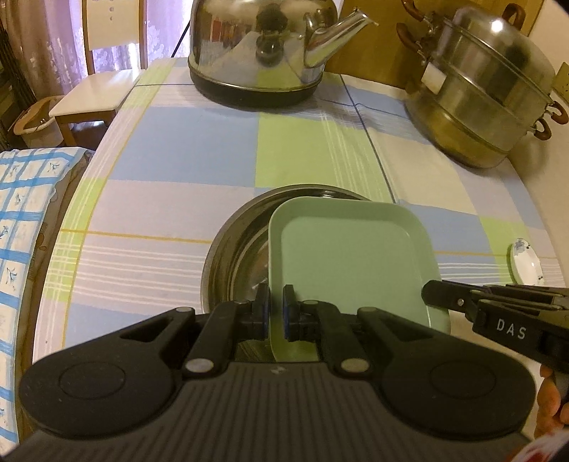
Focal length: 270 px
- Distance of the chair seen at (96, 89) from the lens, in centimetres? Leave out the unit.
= 91.3
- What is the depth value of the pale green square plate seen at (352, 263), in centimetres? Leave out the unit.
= 18.7
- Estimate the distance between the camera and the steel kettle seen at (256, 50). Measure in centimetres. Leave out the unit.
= 29.0
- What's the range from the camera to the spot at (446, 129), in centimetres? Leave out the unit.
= 36.1
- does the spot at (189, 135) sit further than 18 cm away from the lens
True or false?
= True.
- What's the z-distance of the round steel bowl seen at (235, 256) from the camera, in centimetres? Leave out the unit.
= 21.0
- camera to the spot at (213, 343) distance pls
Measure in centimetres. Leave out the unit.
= 7.1
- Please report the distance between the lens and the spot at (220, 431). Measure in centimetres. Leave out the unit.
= 3.9
